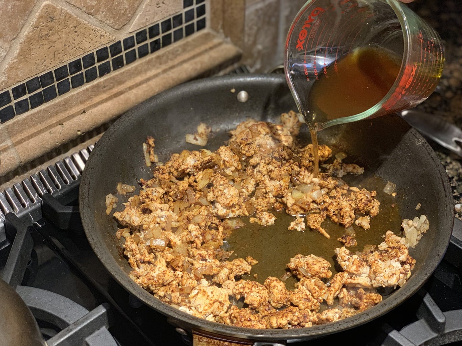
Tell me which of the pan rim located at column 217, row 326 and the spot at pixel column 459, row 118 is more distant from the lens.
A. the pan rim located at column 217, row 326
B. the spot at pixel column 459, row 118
B
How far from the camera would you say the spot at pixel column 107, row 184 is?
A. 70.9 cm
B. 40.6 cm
A
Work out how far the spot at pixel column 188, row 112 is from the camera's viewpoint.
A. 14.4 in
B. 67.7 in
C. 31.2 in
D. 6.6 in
C
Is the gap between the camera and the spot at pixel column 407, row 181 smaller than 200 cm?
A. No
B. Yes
B
